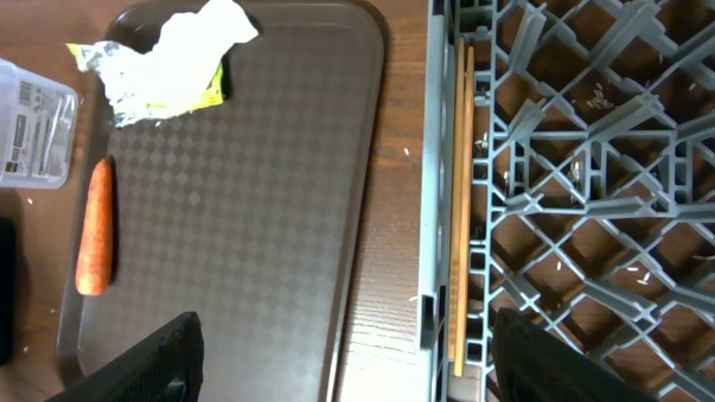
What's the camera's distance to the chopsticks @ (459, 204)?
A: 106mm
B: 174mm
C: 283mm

C

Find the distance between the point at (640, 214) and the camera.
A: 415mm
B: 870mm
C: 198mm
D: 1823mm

C

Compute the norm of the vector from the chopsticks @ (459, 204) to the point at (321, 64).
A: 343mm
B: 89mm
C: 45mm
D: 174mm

D

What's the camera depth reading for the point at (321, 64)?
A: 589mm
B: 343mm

B

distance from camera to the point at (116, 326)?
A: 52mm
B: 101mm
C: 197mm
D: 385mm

D

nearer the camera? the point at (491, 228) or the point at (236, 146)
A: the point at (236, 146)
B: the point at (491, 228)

B

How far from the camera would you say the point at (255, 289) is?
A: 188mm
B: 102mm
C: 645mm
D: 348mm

D

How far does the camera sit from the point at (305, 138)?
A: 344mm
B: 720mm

A

